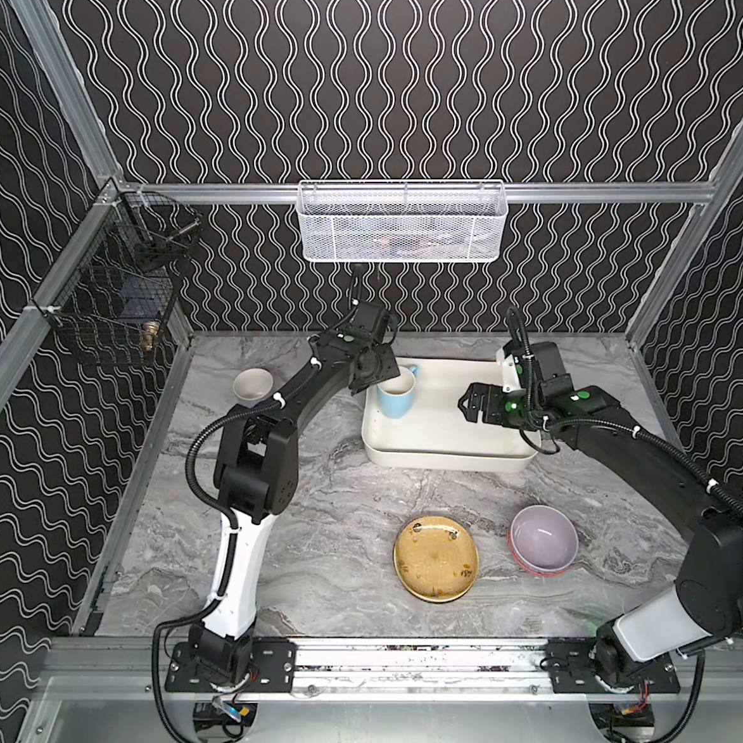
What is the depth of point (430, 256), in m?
0.927
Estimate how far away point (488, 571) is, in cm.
85.9
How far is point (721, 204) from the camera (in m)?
0.947
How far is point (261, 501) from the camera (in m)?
0.583
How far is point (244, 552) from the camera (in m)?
0.612
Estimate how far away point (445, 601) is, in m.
0.801
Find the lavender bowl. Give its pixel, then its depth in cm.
(543, 538), 85.7 cm
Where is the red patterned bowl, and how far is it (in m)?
(522, 564), 0.803 m
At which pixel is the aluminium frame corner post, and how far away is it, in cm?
(89, 127), 83.6 cm
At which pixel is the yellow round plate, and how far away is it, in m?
(436, 558), 0.847 m
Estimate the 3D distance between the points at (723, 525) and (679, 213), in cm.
80.5
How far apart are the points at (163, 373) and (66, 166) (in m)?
0.504
